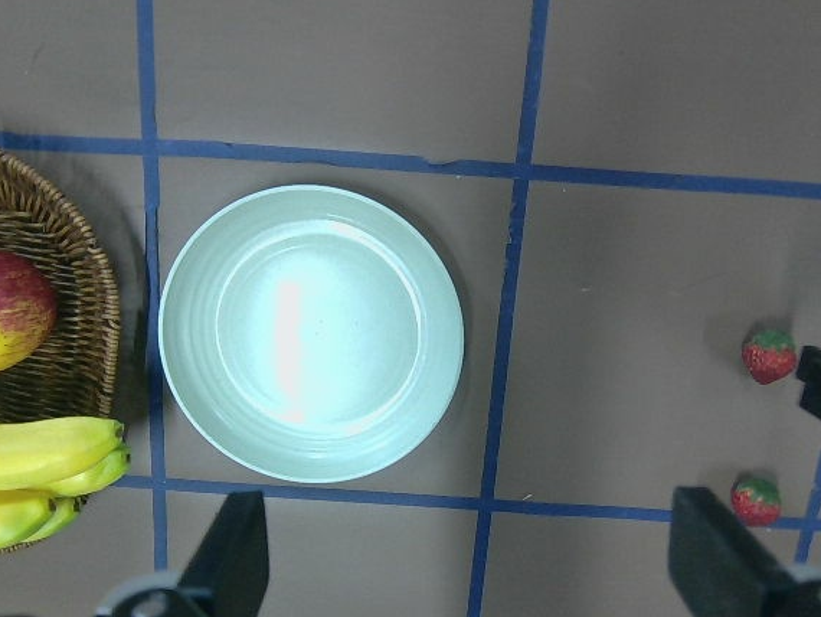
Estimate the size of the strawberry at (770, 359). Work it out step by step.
Real size ≈ 3.3 cm
Edge pixels: (761, 331), (777, 379)
Apparent size = √((777 - 761)² + (379 - 331)²) = 51 px
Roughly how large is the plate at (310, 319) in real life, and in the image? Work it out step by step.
Real size ≈ 19.6 cm
Edge pixels: (159, 333), (463, 333)
Apparent size = 463 - 159 = 304 px
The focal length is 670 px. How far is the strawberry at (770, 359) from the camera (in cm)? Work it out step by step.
Depth = focal length · real size / apparent size = 670 · 3.3 / 51 = 43.4 cm
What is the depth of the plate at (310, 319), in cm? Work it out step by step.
Depth = focal length · real size / apparent size = 670 · 19.6 / 304 = 43.2 cm
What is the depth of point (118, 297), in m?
0.455
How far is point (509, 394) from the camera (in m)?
0.469
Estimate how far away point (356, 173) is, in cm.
43.2
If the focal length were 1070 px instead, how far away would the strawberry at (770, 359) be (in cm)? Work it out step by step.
Depth = focal length · real size / apparent size = 1070 · 3.3 / 51 = 69.2 cm
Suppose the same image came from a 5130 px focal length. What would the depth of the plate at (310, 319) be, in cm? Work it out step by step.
Depth = focal length · real size / apparent size = 5130 · 19.6 / 304 = 330.8 cm
